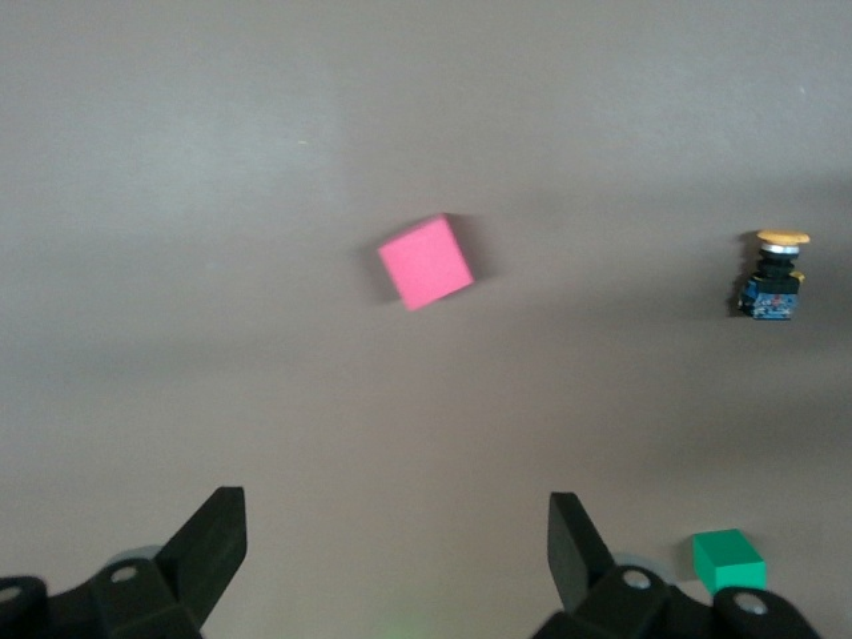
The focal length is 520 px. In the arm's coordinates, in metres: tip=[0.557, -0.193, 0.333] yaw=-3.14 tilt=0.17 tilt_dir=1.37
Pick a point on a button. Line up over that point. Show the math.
Button: pixel (774, 276)
Going straight down, the gripper lands at: (431, 300)
Gap right in the image: about 0.307 m
Gap up in the image: about 0.024 m
Image right, in the arm's axes = (cos(yaw), sin(yaw)) = (cos(-3.14), sin(-3.14)) = (-1.000, -0.002)
Image up, in the arm's axes = (-sin(yaw), cos(yaw)) = (0.002, -1.000)
Move = gap right * image right + gap up * image up = 0.307 * (-1.000, -0.002) + 0.024 * (0.002, -1.000) = (-0.307, -0.025) m
Target = tip + move = (0.557, -0.193) + (-0.307, -0.025) = (0.250, -0.218) m
Length of the move = sqrt((-0.307)^2 + (-0.025)^2) = 0.308 m
Lined up before moving (within 0.02 m)? 0.308 >= 0.02, so no
